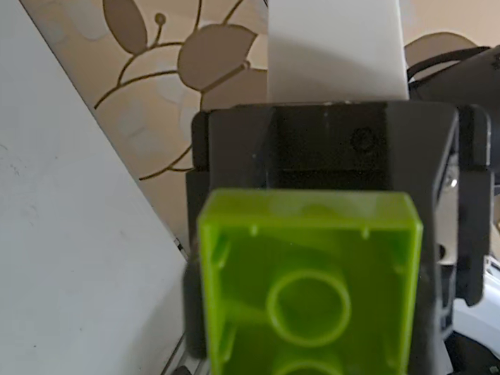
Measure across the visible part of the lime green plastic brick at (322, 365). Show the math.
Actual size ≈ 3.1 cm
Edge pixels: (212, 363), (403, 367)
Size in the image = √((403 - 212)² + (367 - 363)²) = 191 px
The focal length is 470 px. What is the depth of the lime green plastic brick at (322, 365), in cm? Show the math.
Depth = focal length × actual size / size in the image = 470 × 3.1 / 191 = 7.6 cm
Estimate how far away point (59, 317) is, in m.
0.485
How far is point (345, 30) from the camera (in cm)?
17.0
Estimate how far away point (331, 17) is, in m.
0.169
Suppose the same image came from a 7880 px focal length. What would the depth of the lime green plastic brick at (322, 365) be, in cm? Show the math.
Depth = focal length × actual size / size in the image = 7880 × 3.1 / 191 = 127.9 cm
